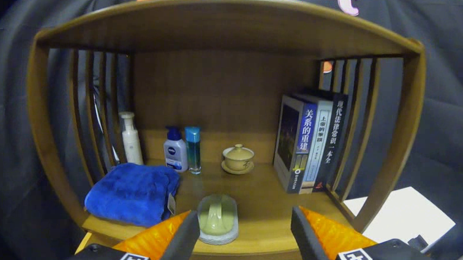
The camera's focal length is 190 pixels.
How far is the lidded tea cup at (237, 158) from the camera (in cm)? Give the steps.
True span ≈ 8.2 cm
Edges: (222, 158), (253, 160)
Apparent span = √((253 - 222)² + (160 - 158)²) = 31 px
Depth = focal length × true span / apparent span = 190 × 8.2 / 31 = 50.3 cm
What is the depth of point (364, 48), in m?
0.249
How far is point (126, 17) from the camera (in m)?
0.156
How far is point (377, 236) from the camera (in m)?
0.425
